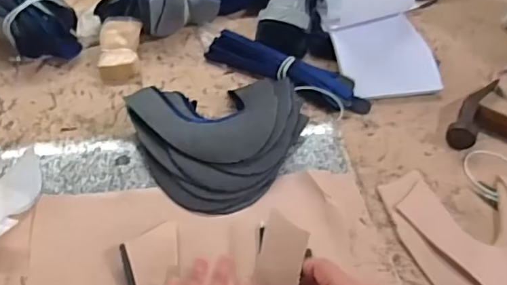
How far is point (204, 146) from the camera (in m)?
0.56
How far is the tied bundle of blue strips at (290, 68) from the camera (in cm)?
67.5
